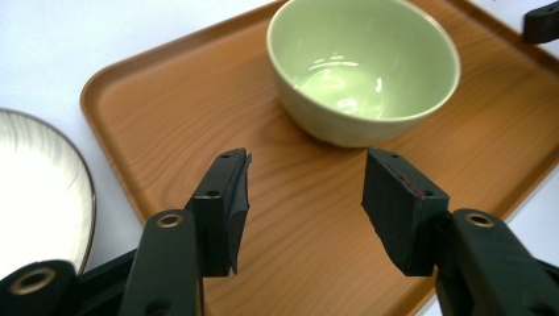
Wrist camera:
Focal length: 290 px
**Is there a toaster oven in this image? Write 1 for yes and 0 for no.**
0

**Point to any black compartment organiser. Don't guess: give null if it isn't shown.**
null

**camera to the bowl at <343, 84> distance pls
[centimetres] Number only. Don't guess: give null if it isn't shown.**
23.9

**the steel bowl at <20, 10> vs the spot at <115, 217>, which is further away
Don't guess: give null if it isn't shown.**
null

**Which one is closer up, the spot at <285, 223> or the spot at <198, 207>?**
spot at <198, 207>

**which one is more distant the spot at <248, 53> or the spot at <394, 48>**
spot at <248, 53>

